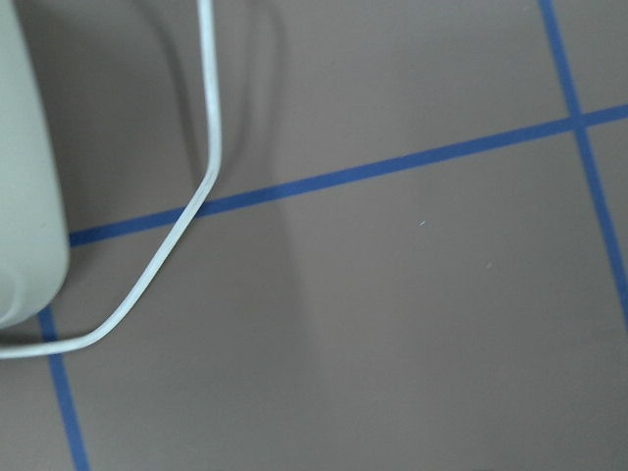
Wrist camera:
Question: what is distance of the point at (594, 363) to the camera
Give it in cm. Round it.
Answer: around 34 centimetres

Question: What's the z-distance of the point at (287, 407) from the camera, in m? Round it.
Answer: around 0.33 metres

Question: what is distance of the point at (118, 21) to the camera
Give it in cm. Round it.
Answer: around 34 centimetres

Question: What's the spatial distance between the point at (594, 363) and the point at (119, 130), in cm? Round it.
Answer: around 38 centimetres

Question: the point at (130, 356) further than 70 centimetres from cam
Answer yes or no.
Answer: no

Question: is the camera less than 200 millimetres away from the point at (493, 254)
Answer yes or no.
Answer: no

